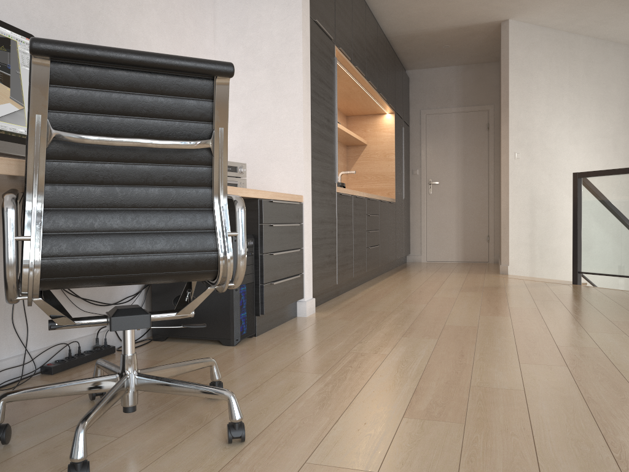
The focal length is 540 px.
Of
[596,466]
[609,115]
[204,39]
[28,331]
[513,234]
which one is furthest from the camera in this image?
[609,115]

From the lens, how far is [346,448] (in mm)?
1412

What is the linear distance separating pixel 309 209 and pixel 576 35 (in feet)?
15.1

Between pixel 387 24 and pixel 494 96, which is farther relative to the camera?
pixel 494 96

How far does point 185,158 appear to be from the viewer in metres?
1.43

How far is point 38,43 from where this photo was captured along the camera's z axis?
1165 mm

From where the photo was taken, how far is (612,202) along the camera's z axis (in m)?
4.57

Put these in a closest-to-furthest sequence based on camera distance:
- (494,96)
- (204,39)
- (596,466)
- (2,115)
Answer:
(596,466) → (2,115) → (204,39) → (494,96)

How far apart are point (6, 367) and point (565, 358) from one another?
2206mm

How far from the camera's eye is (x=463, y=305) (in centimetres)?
377

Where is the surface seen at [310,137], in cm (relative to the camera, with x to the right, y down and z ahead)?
(-3, -63, 348)

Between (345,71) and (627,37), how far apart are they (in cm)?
390

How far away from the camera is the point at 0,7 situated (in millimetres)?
1986

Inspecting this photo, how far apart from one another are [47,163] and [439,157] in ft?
22.2

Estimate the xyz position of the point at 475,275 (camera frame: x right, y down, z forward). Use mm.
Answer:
(1699, 419, 5760)

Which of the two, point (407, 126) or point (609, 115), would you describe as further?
point (407, 126)

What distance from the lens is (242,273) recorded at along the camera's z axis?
1.51 m

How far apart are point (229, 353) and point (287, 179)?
1296 mm

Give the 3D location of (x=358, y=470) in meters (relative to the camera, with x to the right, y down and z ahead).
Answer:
(0.10, 0.55, 1.29)

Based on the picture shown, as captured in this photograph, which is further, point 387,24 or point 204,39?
point 387,24

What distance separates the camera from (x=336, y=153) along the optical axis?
160 inches

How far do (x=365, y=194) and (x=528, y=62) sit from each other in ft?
8.33

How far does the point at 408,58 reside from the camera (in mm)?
7080
